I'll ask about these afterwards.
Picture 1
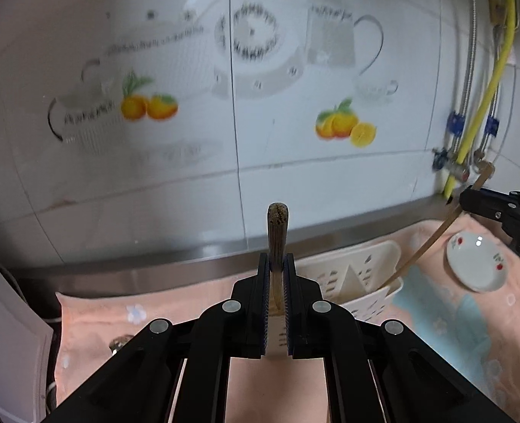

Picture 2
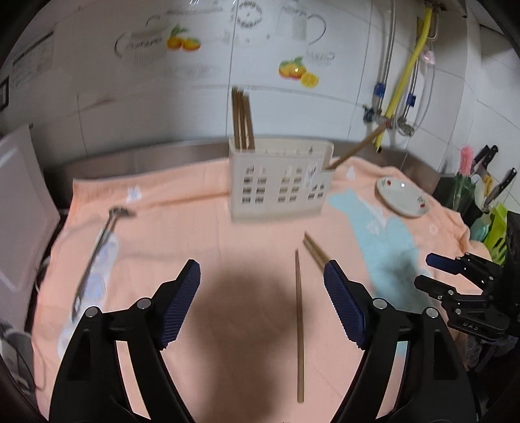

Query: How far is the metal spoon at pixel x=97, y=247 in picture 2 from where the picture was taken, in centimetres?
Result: The z-distance from the camera to the metal spoon at pixel x=97, y=247 in picture 2 is 25.1 centimetres.
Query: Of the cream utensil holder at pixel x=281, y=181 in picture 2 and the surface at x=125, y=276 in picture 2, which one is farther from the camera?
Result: Comparing how far the surface at x=125, y=276 in picture 2 and the cream utensil holder at pixel x=281, y=181 in picture 2 are from the camera, the farther is the cream utensil holder at pixel x=281, y=181 in picture 2.
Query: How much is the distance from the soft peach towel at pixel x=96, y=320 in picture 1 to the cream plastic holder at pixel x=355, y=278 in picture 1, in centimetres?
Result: In the real scene, the soft peach towel at pixel x=96, y=320 in picture 1 and the cream plastic holder at pixel x=355, y=278 in picture 1 are separated by 44.4 centimetres, point to point.
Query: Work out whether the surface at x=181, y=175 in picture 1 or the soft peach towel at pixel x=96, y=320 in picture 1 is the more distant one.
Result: Of the two, the surface at x=181, y=175 in picture 1 and the soft peach towel at pixel x=96, y=320 in picture 1, the farther is the soft peach towel at pixel x=96, y=320 in picture 1.
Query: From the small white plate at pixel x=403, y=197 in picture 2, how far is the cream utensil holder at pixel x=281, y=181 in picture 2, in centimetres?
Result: The Euclidean distance from the small white plate at pixel x=403, y=197 in picture 2 to the cream utensil holder at pixel x=281, y=181 in picture 2 measures 44.6 centimetres.
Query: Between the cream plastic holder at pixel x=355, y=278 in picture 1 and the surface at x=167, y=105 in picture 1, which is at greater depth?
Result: Between the surface at x=167, y=105 in picture 1 and the cream plastic holder at pixel x=355, y=278 in picture 1, the one that lies farther from the camera is the cream plastic holder at pixel x=355, y=278 in picture 1.
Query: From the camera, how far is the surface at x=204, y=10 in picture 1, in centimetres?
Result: The surface at x=204, y=10 in picture 1 sits 16.7 centimetres from the camera.
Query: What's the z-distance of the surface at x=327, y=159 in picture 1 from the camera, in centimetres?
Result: The camera sees the surface at x=327, y=159 in picture 1 at a depth of 30.5 centimetres.
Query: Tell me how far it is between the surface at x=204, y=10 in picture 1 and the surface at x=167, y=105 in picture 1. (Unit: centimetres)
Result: The surface at x=204, y=10 in picture 1 and the surface at x=167, y=105 in picture 1 are 10.9 centimetres apart.
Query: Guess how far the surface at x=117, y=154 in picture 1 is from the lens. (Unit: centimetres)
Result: Relative to the camera, the surface at x=117, y=154 in picture 1 sits at a depth of 23.3 centimetres.
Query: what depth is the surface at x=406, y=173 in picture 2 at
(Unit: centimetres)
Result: The range from the camera to the surface at x=406, y=173 in picture 2 is 60.2 centimetres.
